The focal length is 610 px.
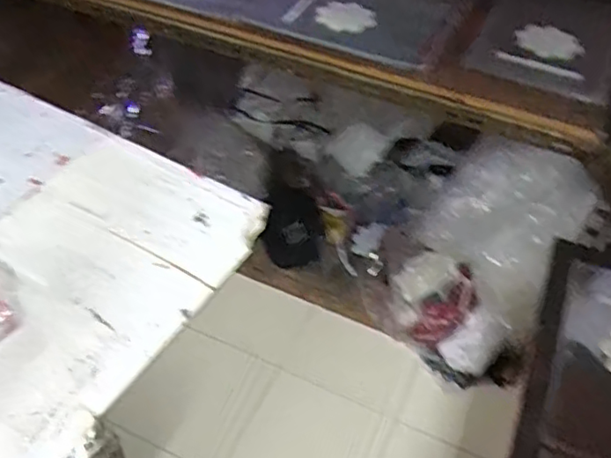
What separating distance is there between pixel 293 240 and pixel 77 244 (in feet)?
3.45

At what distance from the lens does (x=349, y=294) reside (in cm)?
172.2

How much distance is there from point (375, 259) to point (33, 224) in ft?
3.71

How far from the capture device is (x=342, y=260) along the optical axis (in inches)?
67.71

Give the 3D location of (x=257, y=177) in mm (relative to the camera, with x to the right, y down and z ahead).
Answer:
(-156, -167, 1988)

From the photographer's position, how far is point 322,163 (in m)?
1.84

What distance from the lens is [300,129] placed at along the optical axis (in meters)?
1.86

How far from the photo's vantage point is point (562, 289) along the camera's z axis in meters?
1.10

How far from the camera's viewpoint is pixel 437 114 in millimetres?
1747

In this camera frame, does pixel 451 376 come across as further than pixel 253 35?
Yes

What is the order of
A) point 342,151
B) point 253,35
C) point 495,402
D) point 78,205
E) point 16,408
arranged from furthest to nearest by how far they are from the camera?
1. point 342,151
2. point 495,402
3. point 253,35
4. point 78,205
5. point 16,408

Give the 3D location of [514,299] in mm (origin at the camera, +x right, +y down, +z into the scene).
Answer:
(489, 164, 1448)

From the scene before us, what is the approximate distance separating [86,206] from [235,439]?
826 mm

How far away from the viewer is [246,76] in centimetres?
173.5

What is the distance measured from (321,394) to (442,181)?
2.538ft

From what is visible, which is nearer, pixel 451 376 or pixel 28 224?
pixel 28 224

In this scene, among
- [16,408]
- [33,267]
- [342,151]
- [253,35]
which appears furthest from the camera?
[342,151]

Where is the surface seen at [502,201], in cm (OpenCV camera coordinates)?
(51.0, -7.2, 160.5)

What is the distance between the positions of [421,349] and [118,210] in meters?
1.00

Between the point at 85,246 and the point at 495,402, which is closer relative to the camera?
the point at 85,246

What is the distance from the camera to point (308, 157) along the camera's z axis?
185.7 centimetres

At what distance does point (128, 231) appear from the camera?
2.287 feet

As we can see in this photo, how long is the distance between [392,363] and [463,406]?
0.632 feet
